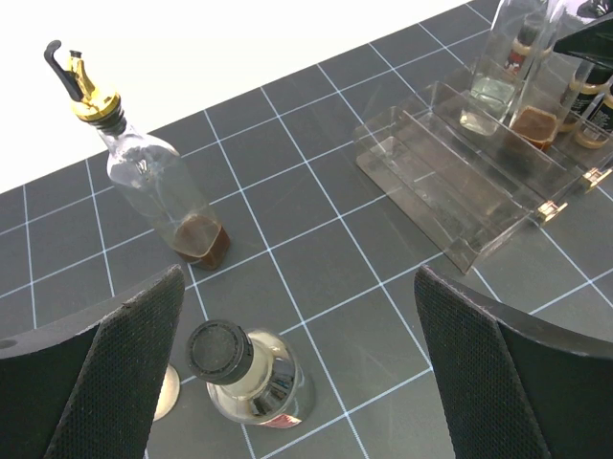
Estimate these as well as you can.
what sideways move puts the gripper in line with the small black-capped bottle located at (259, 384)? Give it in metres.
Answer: Left 0.026 metres.
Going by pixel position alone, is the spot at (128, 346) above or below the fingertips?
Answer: Below.
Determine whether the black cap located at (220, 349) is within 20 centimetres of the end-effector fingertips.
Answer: Yes.
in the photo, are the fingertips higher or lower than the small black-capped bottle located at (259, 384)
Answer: Higher.
